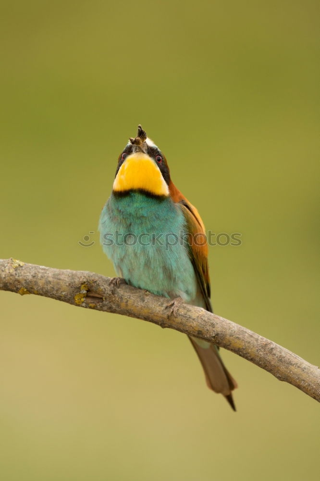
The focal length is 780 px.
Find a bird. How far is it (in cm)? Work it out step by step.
Location: (160, 242)
Edges: (123, 149), (233, 409)
Apparent size = sqrt((233 - 123)**2 + (409 - 149)**2) = 282 px
True size ~ 18.5 cm
Depth = focal length * true size / apparent size = 780 * 18.5 / 282 = 51.2 cm
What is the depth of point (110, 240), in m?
0.522
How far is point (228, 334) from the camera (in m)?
0.457
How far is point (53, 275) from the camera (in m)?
0.473
